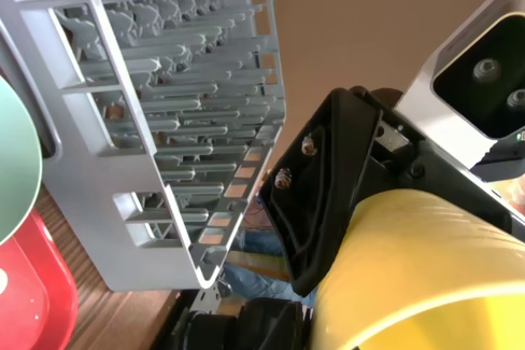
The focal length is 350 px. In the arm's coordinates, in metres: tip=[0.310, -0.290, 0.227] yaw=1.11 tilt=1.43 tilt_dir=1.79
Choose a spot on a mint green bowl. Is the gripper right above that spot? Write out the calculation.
Mint green bowl: at (4, 155)
Where the gripper would land: (309, 318)
Offset right in the picture ≈ 0.074 m, after correcting for the viewing angle (in raw pixels, the point is left of the landing spot)
Offset up in the picture ≈ 0.083 m
Picture right, in the arm's axes = (cos(yaw), sin(yaw)) = (cos(1.11), sin(1.11)) = (0.445, 0.896)
Picture up, in the arm's axes = (-sin(yaw), cos(yaw)) = (-0.896, 0.445)
Move = offset right * picture right + offset up * picture up = 0.074 * (0.445, 0.896) + 0.083 * (-0.896, 0.445) = (-0.041, 0.103) m
Goal = tip + move = (0.310, -0.290) + (-0.041, 0.103) = (0.269, -0.187) m
Length of the move = sqrt((-0.041)^2 + 0.103^2) = 0.111 m
Lined up (within 0.02 m)? 0.111 >= 0.02, so no
